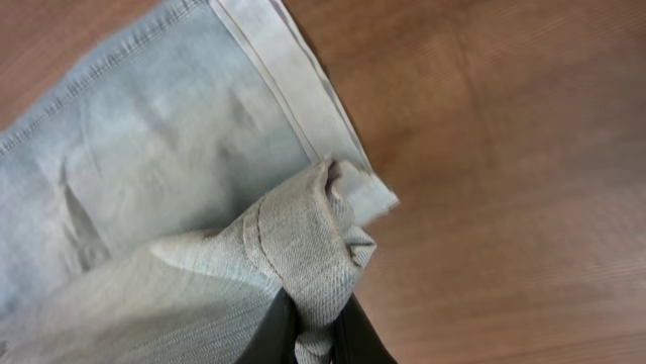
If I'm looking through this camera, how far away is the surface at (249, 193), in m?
0.253 m.
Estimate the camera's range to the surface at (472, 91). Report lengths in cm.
20.1 cm.
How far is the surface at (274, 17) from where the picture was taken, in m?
0.221 m.
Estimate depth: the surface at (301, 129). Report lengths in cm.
23.3 cm.
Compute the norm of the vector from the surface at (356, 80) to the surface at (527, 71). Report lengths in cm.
10.1 cm.
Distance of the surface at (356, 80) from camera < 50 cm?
Yes.
